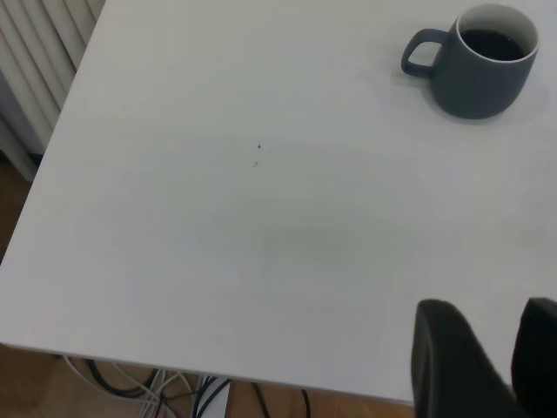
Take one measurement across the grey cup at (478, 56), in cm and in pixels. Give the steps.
Actual size: about 10.0 cm
Opposite edges: (450, 29), (518, 94)
Apparent size = sqrt((518 - 450)^2 + (94 - 29)^2) = 94 px
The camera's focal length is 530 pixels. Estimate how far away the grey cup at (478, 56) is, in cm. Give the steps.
Depth = focal length * actual size / apparent size = 530 * 10.0 / 94 = 56.4 cm
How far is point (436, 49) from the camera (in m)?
0.624
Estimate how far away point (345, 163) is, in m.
0.555
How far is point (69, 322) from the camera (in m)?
0.481
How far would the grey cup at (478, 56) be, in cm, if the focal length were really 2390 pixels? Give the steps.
Depth = focal length * actual size / apparent size = 2390 * 10.0 / 94 = 254.3 cm
